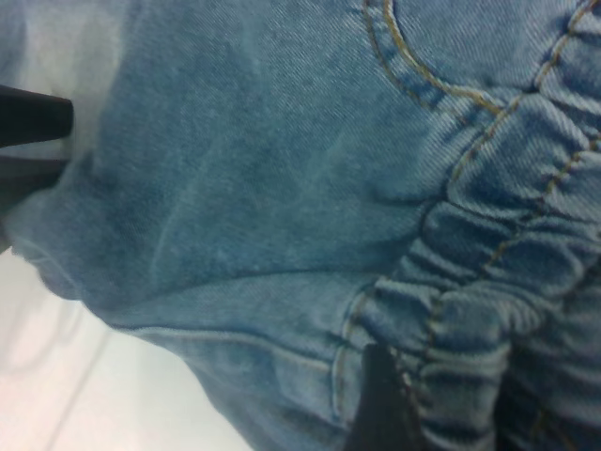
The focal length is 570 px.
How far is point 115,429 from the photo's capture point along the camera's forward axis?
0.872 feet

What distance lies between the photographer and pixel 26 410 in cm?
32.0

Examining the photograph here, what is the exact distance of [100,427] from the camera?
27.4 centimetres

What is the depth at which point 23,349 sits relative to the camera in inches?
12.99

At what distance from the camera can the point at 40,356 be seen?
1.038 feet

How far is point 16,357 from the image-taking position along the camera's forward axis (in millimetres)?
334

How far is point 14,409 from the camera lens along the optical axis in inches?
12.95
